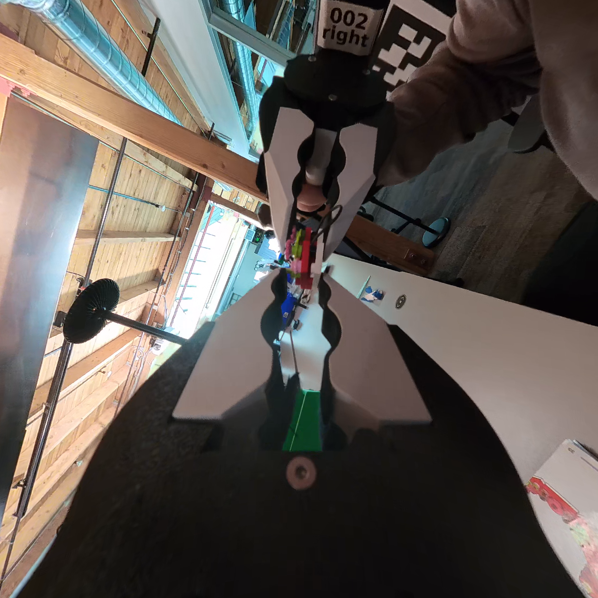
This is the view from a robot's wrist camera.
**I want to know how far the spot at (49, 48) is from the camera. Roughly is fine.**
208 cm

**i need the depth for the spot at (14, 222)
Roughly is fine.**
167 cm

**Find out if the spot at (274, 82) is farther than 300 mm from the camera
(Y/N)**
N

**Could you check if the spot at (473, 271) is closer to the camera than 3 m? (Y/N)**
Y

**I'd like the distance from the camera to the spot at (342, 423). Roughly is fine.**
7 cm

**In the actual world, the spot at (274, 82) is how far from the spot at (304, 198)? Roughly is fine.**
8 cm

